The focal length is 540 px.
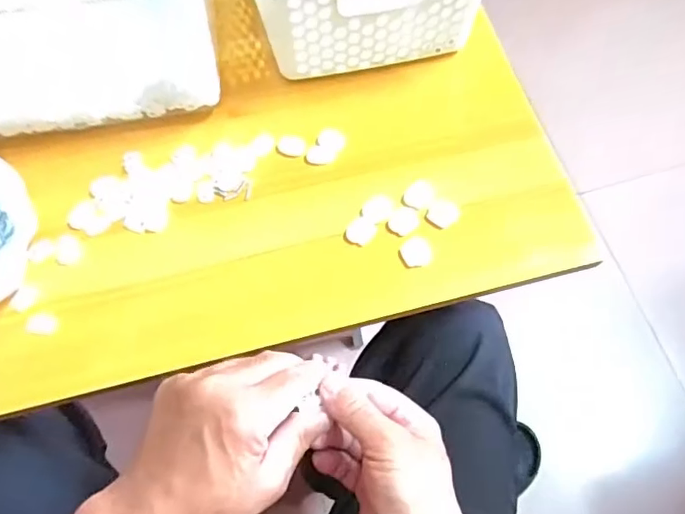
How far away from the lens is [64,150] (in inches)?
18.14

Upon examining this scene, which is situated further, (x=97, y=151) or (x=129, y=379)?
(x=97, y=151)

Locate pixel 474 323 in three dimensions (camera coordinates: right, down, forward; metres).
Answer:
(0.110, 0.055, 0.450)

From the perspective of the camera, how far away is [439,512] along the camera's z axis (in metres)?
0.304

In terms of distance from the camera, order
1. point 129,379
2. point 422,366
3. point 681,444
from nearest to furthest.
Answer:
point 129,379 < point 422,366 < point 681,444

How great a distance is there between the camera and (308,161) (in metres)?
0.458

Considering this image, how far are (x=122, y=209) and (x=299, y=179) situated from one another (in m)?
0.145

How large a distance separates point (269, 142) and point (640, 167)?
996 millimetres

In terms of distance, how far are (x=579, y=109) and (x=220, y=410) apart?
124.9 centimetres

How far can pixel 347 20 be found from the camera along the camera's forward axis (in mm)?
430

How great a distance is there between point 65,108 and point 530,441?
0.733 meters

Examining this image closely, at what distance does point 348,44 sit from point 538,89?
3.434 ft

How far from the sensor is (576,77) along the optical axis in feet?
4.260

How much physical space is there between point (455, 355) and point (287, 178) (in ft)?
0.655

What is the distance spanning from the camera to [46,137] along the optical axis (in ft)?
1.524

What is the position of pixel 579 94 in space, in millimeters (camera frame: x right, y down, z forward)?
(564, -385, 1276)

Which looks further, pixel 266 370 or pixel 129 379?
pixel 129 379

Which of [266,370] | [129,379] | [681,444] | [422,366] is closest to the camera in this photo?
[266,370]

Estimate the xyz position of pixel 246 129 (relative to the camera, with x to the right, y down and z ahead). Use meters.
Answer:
(-0.083, -0.110, 0.475)

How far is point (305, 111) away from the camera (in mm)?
481

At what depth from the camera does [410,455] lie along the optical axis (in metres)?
0.314

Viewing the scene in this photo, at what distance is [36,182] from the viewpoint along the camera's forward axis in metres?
0.442

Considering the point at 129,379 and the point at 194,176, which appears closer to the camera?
the point at 129,379
